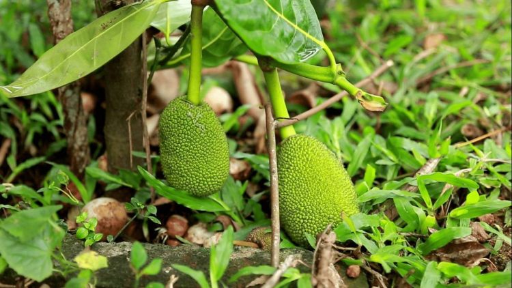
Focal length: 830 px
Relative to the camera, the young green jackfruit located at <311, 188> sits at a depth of 93 centimeters.
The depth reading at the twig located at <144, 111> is 103 centimeters.
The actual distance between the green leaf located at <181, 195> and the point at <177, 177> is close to 4 centimeters.
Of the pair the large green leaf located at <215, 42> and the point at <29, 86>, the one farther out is the large green leaf located at <215, 42>.
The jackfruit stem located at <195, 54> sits 92 centimeters from the camera.
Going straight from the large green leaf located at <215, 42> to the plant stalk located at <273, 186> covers 23 centimeters.
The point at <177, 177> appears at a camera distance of 96 centimeters.
